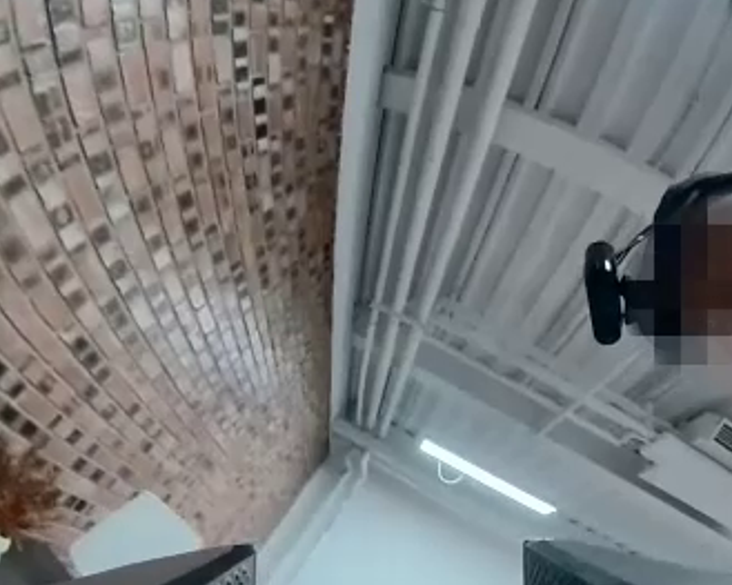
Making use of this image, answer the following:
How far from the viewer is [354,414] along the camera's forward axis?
323.9 cm

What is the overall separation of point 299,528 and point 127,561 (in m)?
3.238

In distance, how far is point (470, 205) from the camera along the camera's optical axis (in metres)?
1.849

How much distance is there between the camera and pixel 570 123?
1362 mm

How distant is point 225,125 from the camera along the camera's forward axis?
87.5cm

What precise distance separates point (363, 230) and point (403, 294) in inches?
17.43

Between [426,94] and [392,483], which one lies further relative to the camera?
[392,483]

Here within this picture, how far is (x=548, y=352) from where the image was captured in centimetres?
196.0

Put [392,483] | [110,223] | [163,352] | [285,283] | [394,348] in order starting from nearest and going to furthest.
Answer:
[110,223] < [163,352] < [285,283] < [394,348] < [392,483]

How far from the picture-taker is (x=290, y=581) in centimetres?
235.9

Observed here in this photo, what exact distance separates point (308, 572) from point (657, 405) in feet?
10.815

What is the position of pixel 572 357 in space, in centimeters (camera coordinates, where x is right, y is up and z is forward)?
(132.8, -36.8, 191.4)

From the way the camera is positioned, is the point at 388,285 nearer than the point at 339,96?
No

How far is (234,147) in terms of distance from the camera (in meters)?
0.938

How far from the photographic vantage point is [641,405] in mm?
1710

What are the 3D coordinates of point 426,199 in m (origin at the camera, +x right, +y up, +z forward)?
(0.254, 0.408, 1.459)

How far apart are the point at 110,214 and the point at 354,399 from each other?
2903 mm

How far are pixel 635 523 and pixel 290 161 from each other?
3.934 meters

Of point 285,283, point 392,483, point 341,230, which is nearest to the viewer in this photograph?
point 285,283

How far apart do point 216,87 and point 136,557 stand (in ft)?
3.346

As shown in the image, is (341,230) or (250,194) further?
(341,230)

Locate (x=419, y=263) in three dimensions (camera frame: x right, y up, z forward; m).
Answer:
(0.306, 0.172, 1.958)

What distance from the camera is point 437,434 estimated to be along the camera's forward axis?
3.135 m
